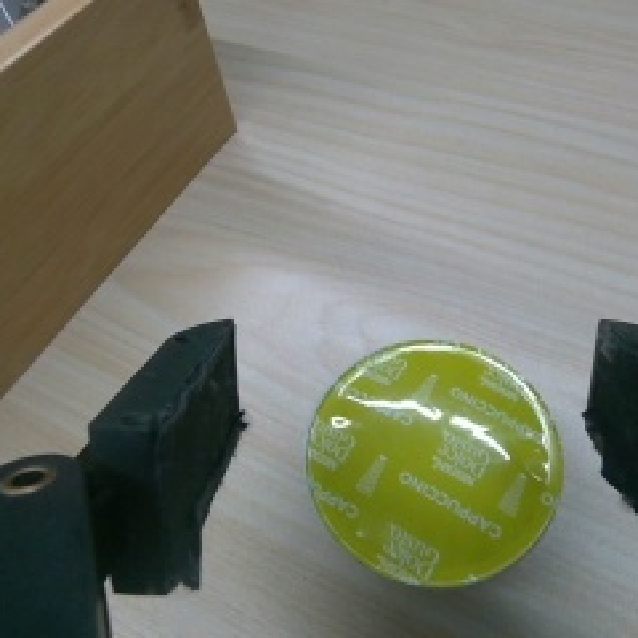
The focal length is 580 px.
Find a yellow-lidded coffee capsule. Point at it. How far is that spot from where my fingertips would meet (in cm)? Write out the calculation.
Where the fingertips would meet: pixel (408, 352), depth ≈ 11.2 cm
Yellow-lidded coffee capsule: pixel (434, 461), depth ≈ 11.7 cm
Forward = object depth - fingertip depth = 11.7 - 11.2 = 0.5 cm
Right of the fingertips ≈ 0.6 cm
Down from the fingertips ≈ 2.2 cm
Distance = sqrt(forward^2 + right^2 + down^2) = sqrt(0.5^2 + 0.6^2 + 2.2^2) = 2.3 cm
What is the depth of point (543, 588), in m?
0.134
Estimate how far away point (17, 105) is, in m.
0.147
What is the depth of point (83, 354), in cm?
18.2
